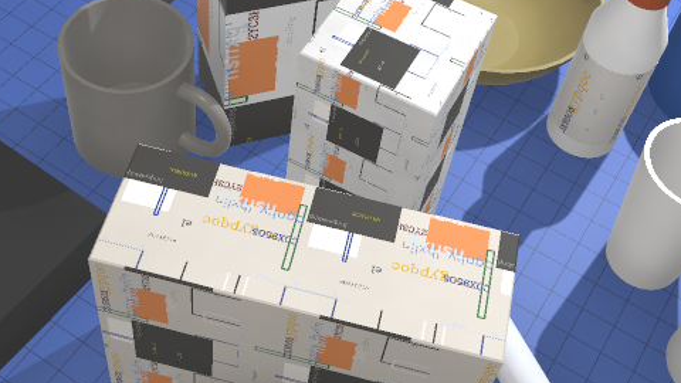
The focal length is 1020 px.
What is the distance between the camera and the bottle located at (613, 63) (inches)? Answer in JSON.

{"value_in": 25.3}

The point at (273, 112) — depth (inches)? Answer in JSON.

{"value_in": 26.8}

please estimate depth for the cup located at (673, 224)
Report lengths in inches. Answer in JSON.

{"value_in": 23.4}

